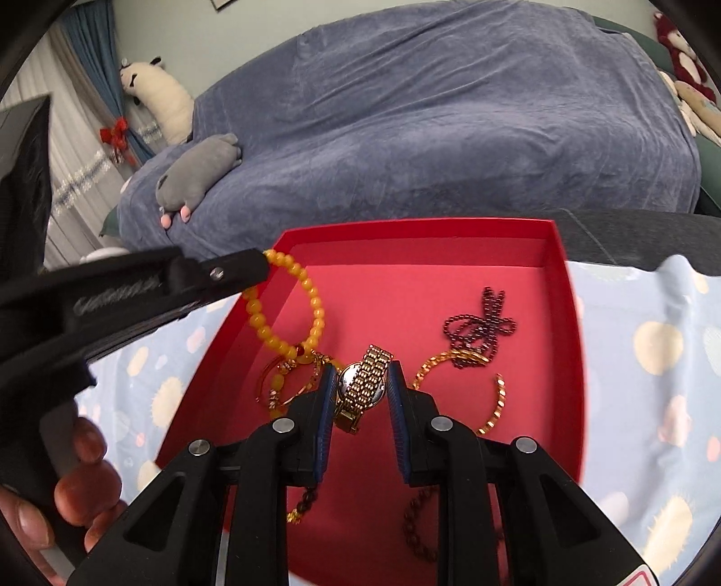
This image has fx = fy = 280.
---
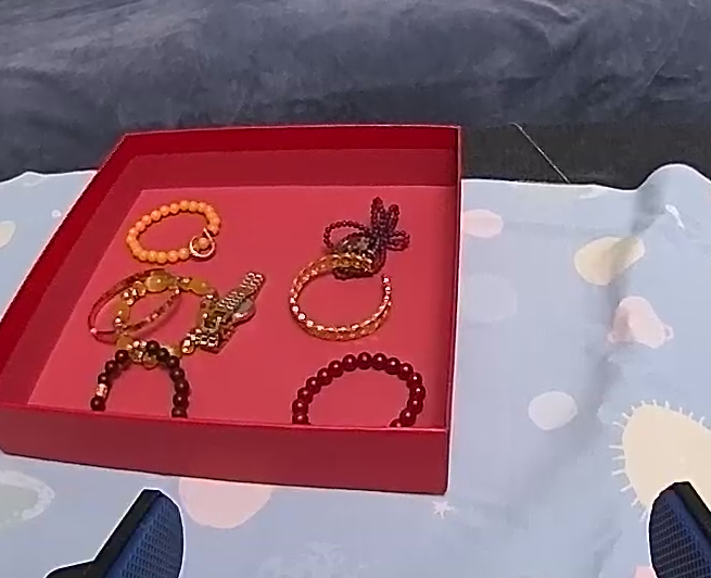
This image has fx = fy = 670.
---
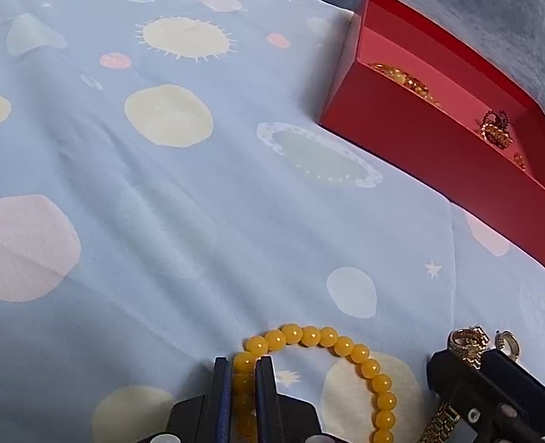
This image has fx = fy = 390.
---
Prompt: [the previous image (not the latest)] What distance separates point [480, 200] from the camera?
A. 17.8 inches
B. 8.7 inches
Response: A.

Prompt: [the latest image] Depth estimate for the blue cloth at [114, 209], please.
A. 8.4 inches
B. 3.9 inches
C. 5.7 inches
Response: C.

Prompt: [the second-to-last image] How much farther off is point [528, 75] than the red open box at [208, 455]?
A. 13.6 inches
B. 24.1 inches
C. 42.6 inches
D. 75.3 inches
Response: B.

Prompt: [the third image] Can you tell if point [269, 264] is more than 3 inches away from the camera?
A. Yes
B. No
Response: A.

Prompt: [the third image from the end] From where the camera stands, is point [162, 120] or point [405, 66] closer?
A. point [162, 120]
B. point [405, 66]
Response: B.

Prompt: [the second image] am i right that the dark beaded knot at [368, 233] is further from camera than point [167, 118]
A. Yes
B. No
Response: B.

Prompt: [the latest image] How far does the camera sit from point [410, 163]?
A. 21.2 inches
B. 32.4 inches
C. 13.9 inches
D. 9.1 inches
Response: D.

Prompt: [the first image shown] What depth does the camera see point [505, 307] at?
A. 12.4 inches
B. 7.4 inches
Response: B.

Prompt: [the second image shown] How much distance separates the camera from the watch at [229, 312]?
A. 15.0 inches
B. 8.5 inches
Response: A.

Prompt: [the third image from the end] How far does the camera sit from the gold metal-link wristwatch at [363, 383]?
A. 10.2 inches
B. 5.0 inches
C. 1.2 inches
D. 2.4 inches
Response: B.

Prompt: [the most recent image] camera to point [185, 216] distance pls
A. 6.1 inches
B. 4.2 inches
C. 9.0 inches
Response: A.

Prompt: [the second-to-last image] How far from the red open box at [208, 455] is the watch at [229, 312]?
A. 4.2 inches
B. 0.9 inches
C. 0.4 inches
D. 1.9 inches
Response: A.

